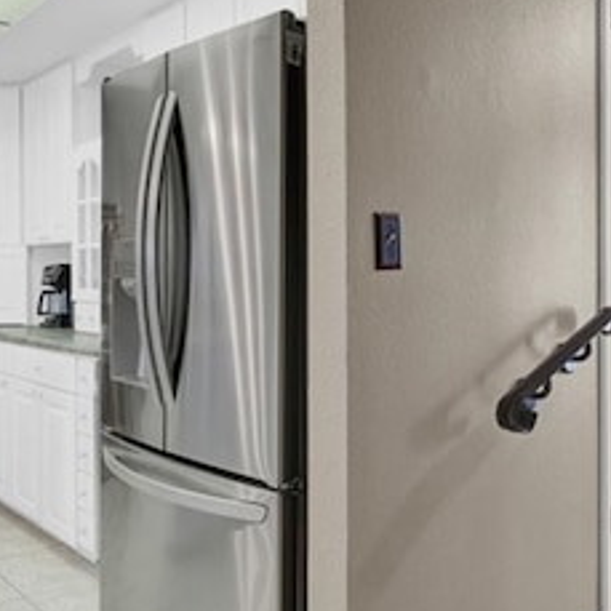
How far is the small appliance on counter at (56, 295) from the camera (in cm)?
469.5
